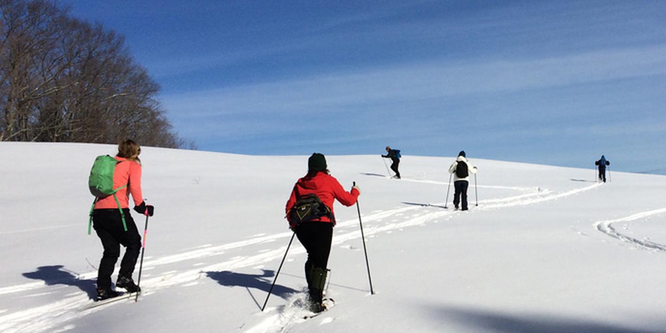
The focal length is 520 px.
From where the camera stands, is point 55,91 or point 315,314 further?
point 55,91

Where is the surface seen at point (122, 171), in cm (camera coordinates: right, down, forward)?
(-231, 5, 573)

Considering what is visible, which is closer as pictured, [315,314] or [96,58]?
[315,314]

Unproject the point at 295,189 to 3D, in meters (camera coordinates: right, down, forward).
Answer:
(-0.38, 0.24, 5.26)

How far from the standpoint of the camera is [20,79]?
35.5 metres

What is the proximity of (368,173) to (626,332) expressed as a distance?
79.3ft

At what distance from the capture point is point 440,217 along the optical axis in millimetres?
12922

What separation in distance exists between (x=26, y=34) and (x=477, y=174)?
31.2m

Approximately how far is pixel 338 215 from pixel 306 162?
60.2 ft

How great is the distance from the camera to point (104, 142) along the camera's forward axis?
42094mm

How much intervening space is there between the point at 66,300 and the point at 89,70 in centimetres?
3899

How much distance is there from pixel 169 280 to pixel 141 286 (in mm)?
381

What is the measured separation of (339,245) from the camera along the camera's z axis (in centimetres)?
887

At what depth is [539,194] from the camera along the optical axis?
19.9 metres

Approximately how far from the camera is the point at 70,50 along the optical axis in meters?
39.4

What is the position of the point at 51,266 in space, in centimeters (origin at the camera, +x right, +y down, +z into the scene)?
(-430, 152, 796)

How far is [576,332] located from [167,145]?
5371 cm

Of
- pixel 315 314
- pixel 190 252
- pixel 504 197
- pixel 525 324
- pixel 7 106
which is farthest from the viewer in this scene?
pixel 7 106

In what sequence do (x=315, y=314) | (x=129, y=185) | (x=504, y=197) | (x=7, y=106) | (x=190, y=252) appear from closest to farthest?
(x=315, y=314)
(x=129, y=185)
(x=190, y=252)
(x=504, y=197)
(x=7, y=106)

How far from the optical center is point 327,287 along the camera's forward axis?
225 inches

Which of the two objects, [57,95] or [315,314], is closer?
[315,314]

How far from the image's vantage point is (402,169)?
3142 centimetres

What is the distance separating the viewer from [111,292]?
5.81m
